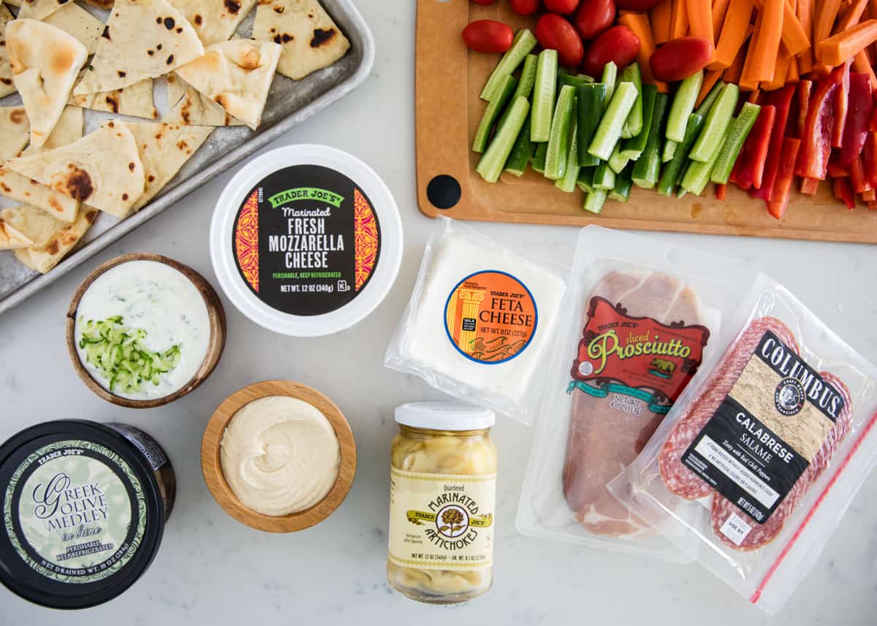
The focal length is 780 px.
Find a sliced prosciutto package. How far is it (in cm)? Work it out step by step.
Pixel: (620, 379)
Endpoints: (565, 539), (665, 245)
Size in pixels = √((665 - 565)² + (539 - 245)²) = 311 px
True size ≈ 20.7 cm
Depth = focal length × true size / size in pixels = 780 × 20.7 / 311 = 51.9 cm
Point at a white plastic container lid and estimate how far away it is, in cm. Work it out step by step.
Pixel: (306, 218)
Endpoints: (211, 261), (400, 221)
Size in pixels = √((400 - 211)² + (261 - 221)²) = 193 px
True size ≈ 11.9 cm
Depth = focal length × true size / size in pixels = 780 × 11.9 / 193 = 48.1 cm
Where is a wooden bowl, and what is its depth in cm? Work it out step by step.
Pixel: (212, 345)
Endpoints: (66, 349), (224, 318)
Size in pixels = √((224 - 66)² + (349 - 318)²) = 161 px
True size ≈ 9.9 cm
Depth = focal length × true size / size in pixels = 780 × 9.9 / 161 = 48.0 cm
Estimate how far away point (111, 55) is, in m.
0.495
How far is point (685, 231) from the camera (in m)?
0.524
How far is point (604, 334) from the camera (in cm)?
51.5
